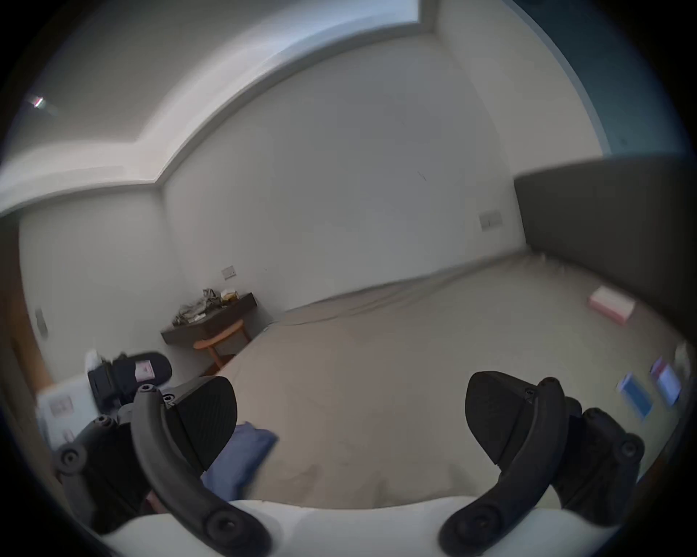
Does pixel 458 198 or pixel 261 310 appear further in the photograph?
pixel 261 310

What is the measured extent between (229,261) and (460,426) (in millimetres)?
1989

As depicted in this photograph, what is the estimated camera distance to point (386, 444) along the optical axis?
37.2 centimetres

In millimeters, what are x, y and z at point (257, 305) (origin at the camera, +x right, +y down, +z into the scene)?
(-834, 239, 1785)

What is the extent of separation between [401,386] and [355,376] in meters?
0.18

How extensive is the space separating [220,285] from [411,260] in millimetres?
1794

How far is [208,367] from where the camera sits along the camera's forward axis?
191.8 cm

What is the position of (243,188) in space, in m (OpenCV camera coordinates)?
(-0.868, -0.758, 1.479)

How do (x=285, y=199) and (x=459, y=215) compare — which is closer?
(x=459, y=215)

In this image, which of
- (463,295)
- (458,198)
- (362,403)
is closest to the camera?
(362,403)

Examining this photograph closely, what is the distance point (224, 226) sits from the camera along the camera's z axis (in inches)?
63.99

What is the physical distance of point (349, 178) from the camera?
1.30 meters

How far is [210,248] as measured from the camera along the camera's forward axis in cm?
173.8

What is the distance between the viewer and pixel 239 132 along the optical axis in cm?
133.5

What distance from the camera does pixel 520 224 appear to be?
43.26 inches

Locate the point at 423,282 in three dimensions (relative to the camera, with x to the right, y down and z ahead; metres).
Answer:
(0.489, 0.020, 1.280)

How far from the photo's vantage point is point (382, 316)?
103.6 cm

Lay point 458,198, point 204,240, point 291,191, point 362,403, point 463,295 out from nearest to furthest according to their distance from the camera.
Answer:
point 362,403
point 463,295
point 458,198
point 291,191
point 204,240

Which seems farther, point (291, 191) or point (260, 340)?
point (291, 191)

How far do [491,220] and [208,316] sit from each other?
2.21 meters

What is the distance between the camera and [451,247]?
4.207 feet

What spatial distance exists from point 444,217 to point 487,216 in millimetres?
314

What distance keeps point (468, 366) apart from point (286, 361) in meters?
0.76
